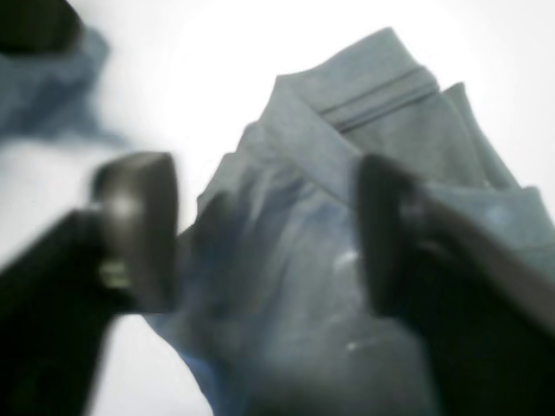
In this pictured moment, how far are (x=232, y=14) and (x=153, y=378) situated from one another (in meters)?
0.210

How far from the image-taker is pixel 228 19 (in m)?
0.201

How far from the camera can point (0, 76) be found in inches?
9.55

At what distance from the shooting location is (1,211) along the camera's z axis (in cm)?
24.8

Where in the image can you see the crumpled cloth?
(301, 251)

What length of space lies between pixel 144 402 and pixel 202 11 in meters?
0.227

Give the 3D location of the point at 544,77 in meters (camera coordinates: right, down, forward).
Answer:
(0.112, -0.055, 0.166)

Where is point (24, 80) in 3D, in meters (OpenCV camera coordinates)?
(-0.163, -0.082, 0.237)

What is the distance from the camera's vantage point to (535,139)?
16.6 centimetres

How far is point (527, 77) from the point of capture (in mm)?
168

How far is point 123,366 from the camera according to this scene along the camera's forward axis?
0.228m

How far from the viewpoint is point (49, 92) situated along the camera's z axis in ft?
0.763

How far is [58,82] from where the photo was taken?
9.06 inches
